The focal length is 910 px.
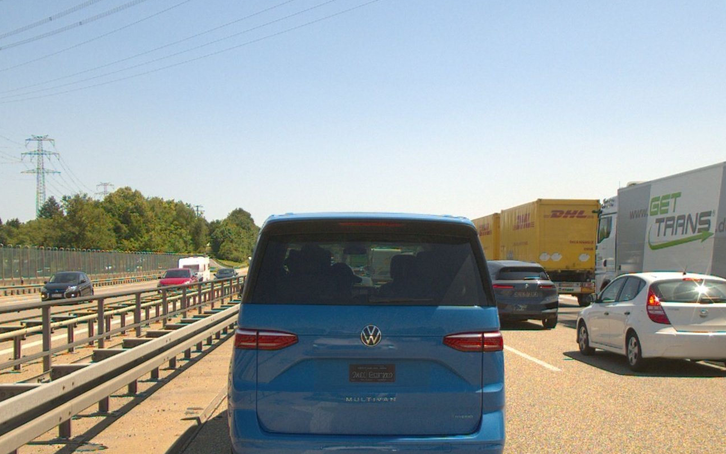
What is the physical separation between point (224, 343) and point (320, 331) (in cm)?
1201

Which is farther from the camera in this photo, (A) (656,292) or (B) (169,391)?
(A) (656,292)

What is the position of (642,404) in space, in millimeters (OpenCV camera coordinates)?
(3227, 1947, 10483)

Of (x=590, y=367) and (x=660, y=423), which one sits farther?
(x=590, y=367)

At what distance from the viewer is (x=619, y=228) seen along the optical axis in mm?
25312

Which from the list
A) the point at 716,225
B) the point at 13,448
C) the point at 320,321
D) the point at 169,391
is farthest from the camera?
the point at 716,225

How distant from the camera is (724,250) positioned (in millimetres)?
18950

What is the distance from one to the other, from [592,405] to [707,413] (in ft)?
3.98

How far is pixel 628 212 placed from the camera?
2477cm

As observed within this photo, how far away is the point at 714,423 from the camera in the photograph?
30.3ft

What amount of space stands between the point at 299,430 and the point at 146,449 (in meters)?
2.13

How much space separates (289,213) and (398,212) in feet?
2.76

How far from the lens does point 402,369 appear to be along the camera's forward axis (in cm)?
563

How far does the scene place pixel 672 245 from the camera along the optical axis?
21.6 metres

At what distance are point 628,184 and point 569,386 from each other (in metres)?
14.8

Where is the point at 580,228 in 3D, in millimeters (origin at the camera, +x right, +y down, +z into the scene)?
(8557, 63, 36011)

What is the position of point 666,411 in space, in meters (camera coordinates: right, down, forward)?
(3.32, 1.92, 9.96)

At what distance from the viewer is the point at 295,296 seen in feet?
19.0

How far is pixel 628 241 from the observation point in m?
24.7

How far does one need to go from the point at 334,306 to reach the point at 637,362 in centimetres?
955

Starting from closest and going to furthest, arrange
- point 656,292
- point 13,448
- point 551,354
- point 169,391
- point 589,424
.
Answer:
point 13,448 < point 589,424 < point 169,391 < point 656,292 < point 551,354

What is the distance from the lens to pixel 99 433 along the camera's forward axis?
7.79 metres
